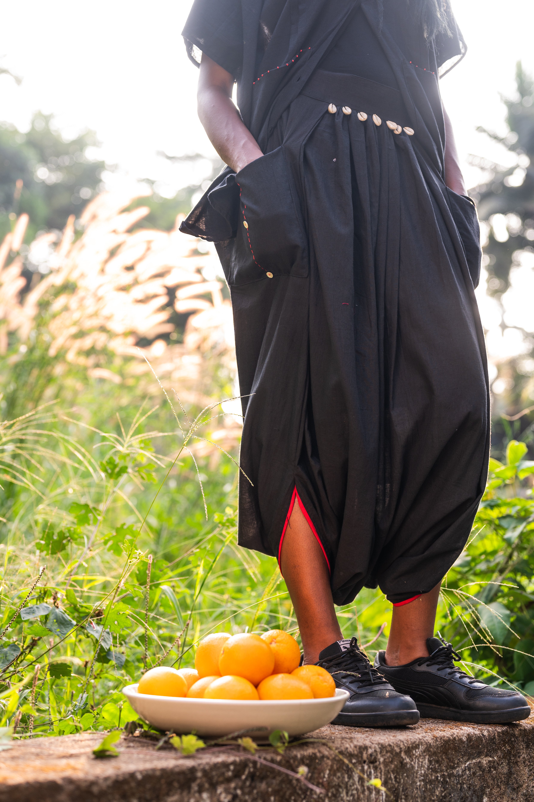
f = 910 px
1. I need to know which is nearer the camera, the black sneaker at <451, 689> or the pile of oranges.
The pile of oranges is nearer.
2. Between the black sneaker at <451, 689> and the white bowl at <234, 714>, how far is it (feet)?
1.7 ft
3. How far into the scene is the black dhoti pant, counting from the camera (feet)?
Roughly 5.1 ft.
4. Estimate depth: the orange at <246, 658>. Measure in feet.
That's 4.0 ft.
